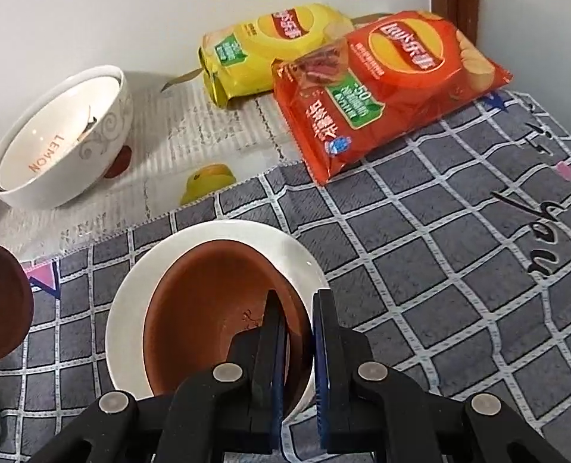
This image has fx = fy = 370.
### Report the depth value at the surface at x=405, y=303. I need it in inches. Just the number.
8.4

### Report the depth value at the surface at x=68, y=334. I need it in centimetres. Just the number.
25.3

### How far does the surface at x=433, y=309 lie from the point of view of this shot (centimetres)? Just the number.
20.1

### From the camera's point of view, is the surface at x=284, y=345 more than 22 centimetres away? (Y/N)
N

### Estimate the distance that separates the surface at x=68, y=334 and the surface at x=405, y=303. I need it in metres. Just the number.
0.256

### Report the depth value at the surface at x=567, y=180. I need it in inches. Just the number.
8.4

